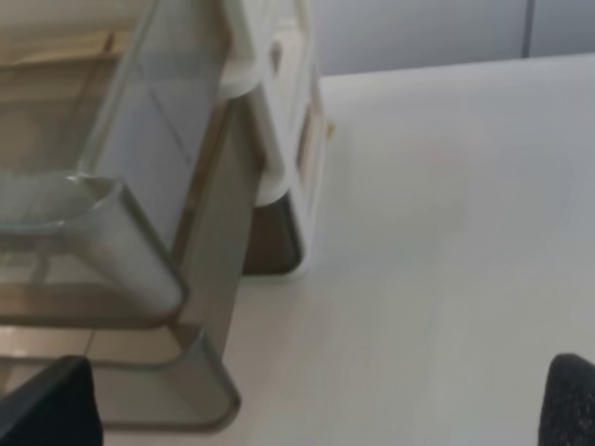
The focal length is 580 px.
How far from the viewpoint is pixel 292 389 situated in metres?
0.37

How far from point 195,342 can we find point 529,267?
26.9 centimetres

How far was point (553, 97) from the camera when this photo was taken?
52.6cm

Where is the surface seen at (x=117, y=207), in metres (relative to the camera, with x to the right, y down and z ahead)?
(-0.059, -0.005, 0.190)

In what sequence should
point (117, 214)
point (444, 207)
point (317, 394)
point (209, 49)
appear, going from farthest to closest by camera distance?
point (444, 207) > point (317, 394) > point (209, 49) > point (117, 214)

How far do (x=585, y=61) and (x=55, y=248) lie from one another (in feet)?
1.73

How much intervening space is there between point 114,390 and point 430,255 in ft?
0.83

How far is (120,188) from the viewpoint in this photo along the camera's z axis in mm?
193

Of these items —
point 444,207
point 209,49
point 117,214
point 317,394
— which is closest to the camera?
point 117,214

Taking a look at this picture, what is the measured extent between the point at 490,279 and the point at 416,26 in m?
0.38

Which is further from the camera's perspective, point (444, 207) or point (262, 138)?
point (444, 207)

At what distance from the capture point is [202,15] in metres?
0.28

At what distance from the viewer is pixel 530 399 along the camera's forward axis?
1.120 ft

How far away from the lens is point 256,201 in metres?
0.36

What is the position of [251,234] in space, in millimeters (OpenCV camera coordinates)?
(-31, 8, 394)

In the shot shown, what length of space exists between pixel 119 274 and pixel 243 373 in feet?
0.65

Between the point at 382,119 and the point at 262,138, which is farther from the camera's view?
the point at 382,119

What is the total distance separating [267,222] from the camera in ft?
1.25

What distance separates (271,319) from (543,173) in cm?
24.7

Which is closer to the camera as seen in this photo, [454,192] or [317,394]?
[317,394]

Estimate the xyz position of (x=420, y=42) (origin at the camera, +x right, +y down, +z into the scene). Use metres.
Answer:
(0.146, -0.215, 0.691)

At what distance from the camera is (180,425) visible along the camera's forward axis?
27.2 cm

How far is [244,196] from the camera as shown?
32.7 cm
